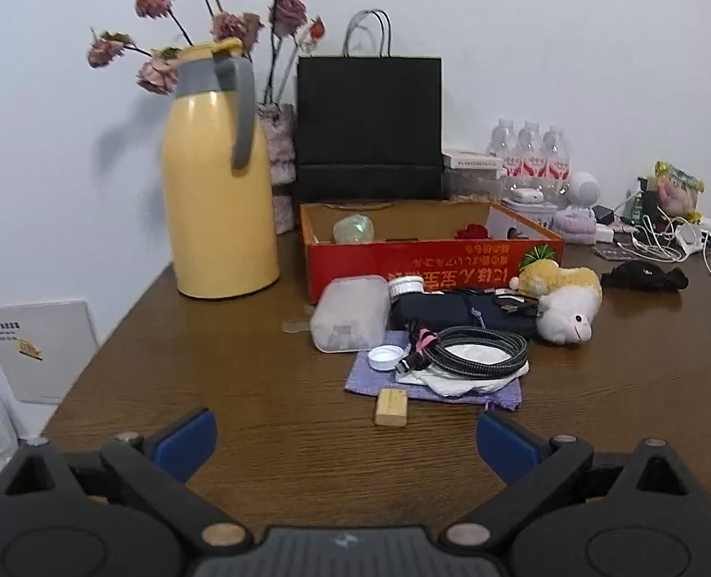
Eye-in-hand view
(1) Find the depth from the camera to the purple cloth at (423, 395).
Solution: roughly 31.2 centimeters
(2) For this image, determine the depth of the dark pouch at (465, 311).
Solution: roughly 39.8 centimeters
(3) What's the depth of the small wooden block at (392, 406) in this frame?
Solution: roughly 29.1 centimeters
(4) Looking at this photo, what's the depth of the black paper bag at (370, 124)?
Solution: roughly 67.8 centimeters
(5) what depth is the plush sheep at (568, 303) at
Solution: roughly 37.7 centimeters
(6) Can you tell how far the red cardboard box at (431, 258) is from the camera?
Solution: roughly 47.0 centimeters
